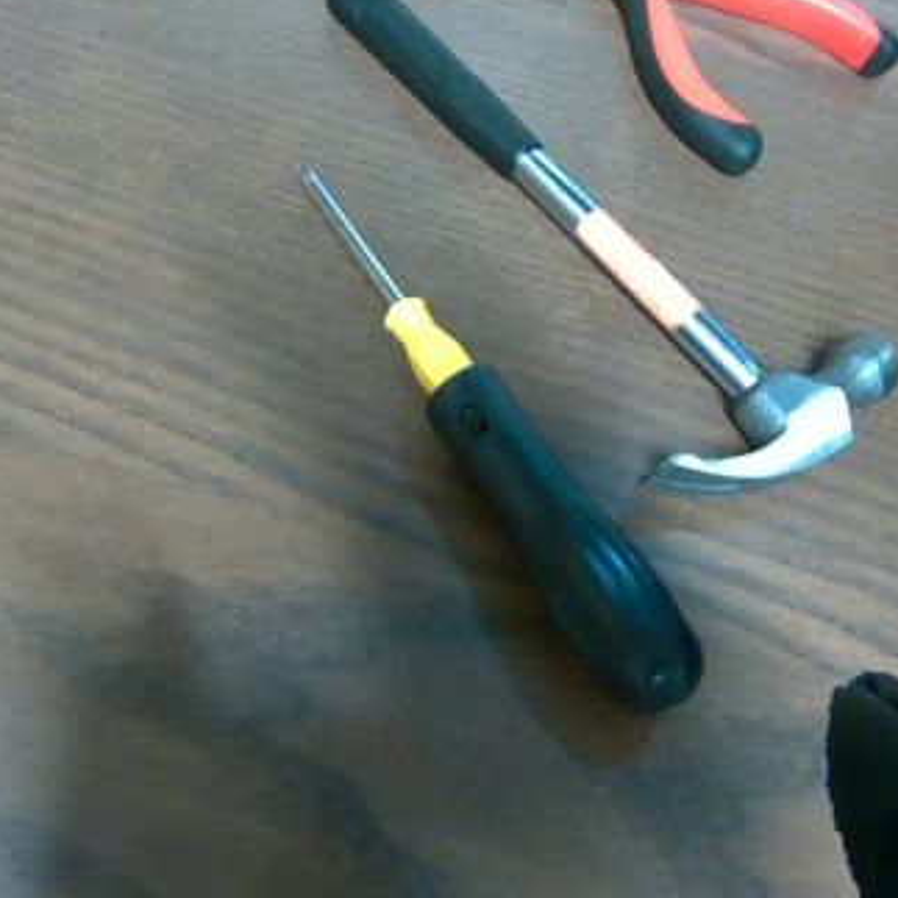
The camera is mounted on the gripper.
**What advance is still needed to bring the fingertips level with the yellow-handled screwdriver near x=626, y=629?**
Projected onto the approach axis, the distance from the fingertips to the yellow-handled screwdriver comes to 0.061 metres.

**What is the lateral distance, with direction, from the gripper tips to the yellow-handled screwdriver?**
The left/right displacement of the yellow-handled screwdriver relative to the tool tip is 0.043 metres to the right.

